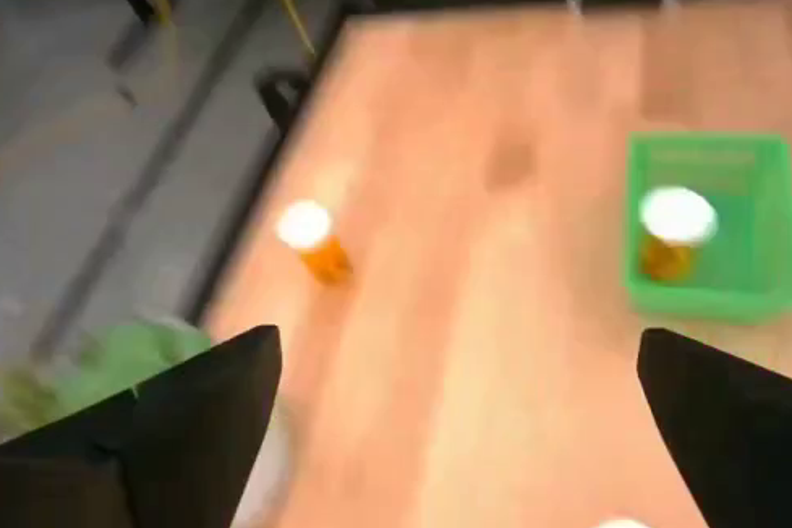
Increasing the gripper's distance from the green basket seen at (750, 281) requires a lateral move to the left.
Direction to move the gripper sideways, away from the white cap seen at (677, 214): left.
